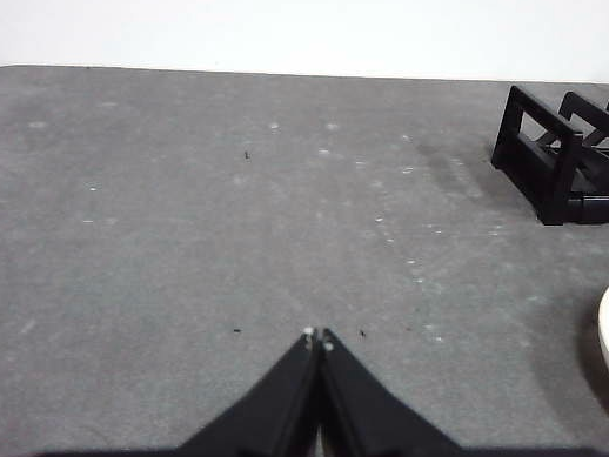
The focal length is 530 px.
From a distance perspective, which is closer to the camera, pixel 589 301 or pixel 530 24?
pixel 589 301

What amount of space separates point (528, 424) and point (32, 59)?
733 millimetres

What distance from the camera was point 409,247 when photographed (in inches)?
15.45

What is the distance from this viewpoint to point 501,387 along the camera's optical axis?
0.28 metres

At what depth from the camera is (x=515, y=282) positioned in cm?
36.0

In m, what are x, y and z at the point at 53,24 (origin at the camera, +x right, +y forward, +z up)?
(-0.322, 0.703, 0.263)

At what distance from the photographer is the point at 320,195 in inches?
17.93

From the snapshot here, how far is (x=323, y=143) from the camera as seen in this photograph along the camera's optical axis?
551 mm

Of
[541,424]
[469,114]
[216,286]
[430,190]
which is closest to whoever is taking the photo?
[541,424]

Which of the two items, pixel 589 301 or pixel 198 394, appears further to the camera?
pixel 589 301

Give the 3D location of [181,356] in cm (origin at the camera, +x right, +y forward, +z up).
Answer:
(-6.6, 29.0, -6.9)

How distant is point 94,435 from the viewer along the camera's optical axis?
0.808ft

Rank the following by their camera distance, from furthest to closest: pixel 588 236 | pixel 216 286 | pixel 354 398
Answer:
pixel 588 236, pixel 216 286, pixel 354 398

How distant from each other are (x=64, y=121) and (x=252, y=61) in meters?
0.28

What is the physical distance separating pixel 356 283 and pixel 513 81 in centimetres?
56.5

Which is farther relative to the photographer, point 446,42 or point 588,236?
point 446,42

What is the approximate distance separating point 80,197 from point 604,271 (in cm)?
39.8

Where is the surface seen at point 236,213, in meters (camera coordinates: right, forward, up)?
(-0.053, 0.423, 0.012)

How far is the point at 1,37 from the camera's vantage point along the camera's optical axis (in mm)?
706

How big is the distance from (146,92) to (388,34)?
335mm

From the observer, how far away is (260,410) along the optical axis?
0.293ft

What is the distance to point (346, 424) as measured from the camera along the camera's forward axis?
8.6cm

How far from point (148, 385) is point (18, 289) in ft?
0.40
